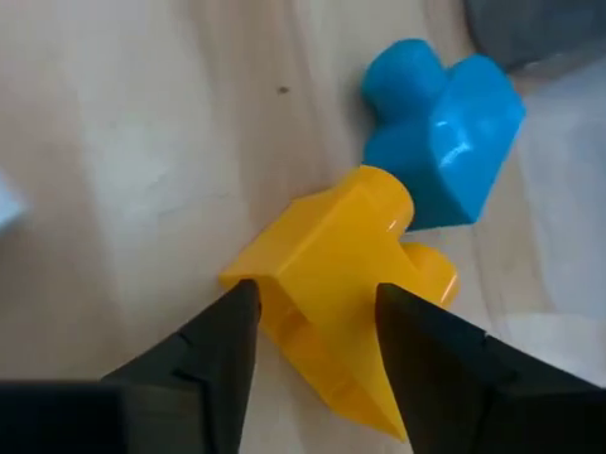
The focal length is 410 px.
Were the blue plastic toy @ 451,111 exchanged with an item placed at the very middle of the picture, in which direction, left or right, would the blue plastic toy @ 451,111 be carried?
Answer: left
Nudge the yellow block @ 320,260 a little rightward in the picture: are the blue plastic toy @ 451,111 and the yellow block @ 320,260 then further apart or closer together?
Answer: closer together
If a horizontal line swept up the image from its bottom edge, which would it touch first, the blue plastic toy @ 451,111 or the yellow block @ 320,260?
Answer: the yellow block
